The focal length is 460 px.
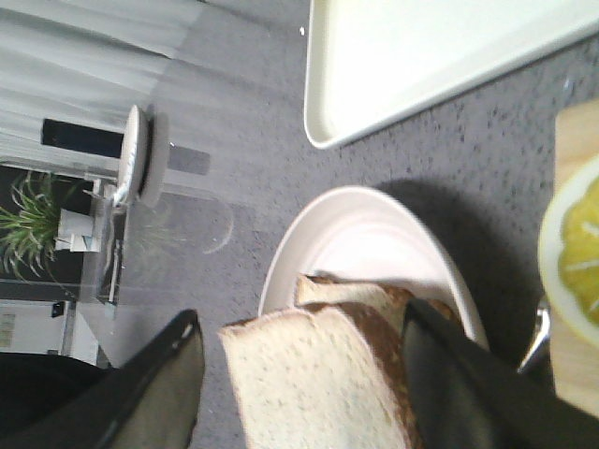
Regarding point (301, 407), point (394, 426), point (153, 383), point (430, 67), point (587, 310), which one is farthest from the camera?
point (430, 67)

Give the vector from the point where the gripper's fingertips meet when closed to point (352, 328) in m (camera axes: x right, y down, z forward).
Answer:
(0.019, 0.013, 0.064)

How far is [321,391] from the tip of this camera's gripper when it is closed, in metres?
0.091

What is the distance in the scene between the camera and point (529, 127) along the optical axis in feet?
0.591

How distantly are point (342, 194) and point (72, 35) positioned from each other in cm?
76.5

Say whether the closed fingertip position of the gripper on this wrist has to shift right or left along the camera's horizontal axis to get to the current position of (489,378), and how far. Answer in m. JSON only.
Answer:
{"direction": "right", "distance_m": 0.029}

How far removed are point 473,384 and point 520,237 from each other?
0.115 m

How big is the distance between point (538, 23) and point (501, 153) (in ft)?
0.166

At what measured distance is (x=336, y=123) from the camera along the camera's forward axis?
0.302 meters

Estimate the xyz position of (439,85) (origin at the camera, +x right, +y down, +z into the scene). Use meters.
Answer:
(0.068, -0.061, 0.221)

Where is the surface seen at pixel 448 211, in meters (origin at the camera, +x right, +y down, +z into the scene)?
(0.069, -0.001, 0.208)

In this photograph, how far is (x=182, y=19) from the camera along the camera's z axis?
28.65 inches

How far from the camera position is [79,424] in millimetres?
68

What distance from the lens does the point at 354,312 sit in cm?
18.8

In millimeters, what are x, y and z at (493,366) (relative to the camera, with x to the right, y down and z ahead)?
(35, 27, 81)

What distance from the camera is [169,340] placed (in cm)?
9.5

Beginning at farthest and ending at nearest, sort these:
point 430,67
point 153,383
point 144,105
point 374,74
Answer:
1. point 144,105
2. point 374,74
3. point 430,67
4. point 153,383

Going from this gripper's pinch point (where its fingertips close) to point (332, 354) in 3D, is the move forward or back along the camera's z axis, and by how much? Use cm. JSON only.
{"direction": "forward", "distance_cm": 7.3}

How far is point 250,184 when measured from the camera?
42.9 cm

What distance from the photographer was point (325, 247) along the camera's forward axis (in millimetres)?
286

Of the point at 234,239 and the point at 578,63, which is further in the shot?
the point at 234,239

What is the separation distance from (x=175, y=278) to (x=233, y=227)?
0.211 m

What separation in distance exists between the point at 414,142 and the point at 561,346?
123 millimetres

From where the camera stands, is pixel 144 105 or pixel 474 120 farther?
pixel 144 105

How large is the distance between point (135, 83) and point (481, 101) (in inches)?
36.87

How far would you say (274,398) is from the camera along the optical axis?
22.7 cm

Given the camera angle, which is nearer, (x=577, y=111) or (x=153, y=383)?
(x=153, y=383)
